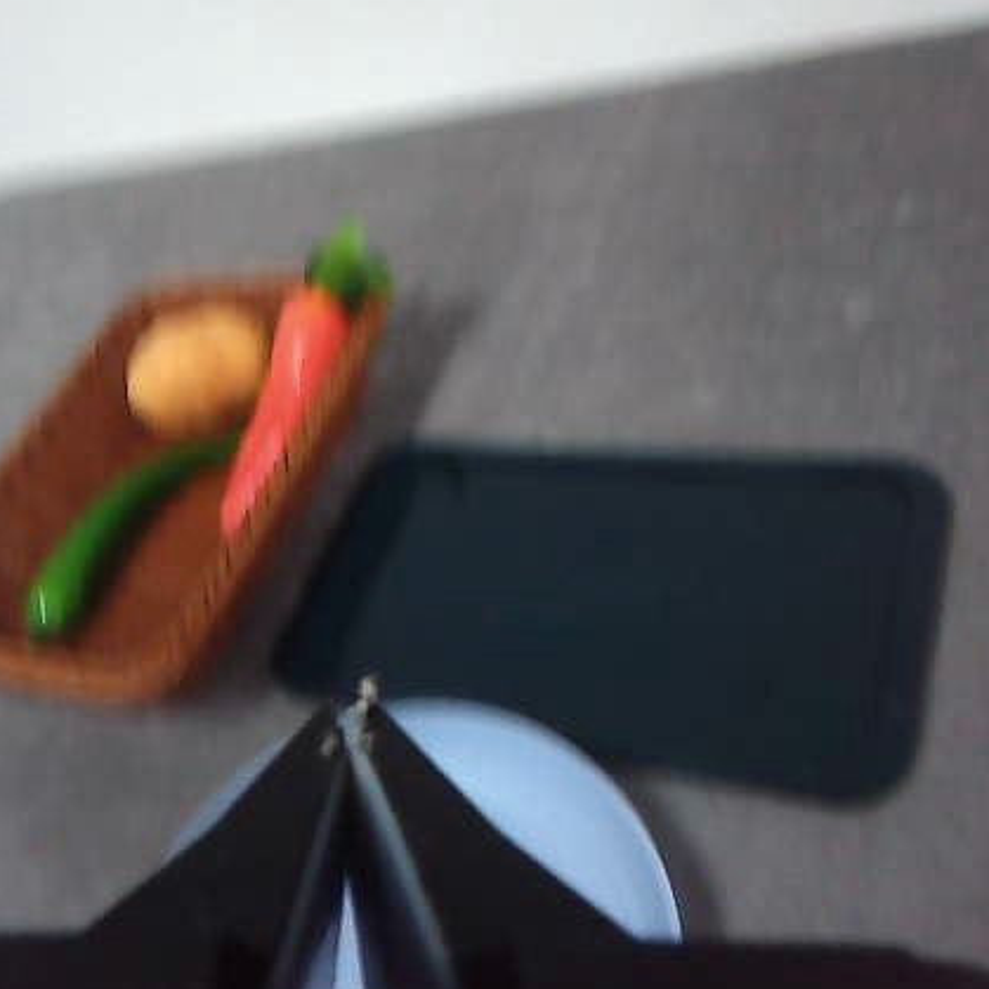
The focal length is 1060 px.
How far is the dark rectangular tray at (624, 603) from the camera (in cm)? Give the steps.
Real size ≈ 26.7 cm
Opposite edges: (329, 547), (934, 640)
Size in pixels = sqrt((934 - 329)^2 + (640 - 547)^2) = 612 px
Distance from the camera = focal length * real size / size in pixels = 1060 * 26.7 / 612 = 46.2 cm
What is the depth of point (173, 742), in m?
0.49
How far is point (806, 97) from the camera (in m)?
0.65
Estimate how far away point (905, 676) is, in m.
0.38
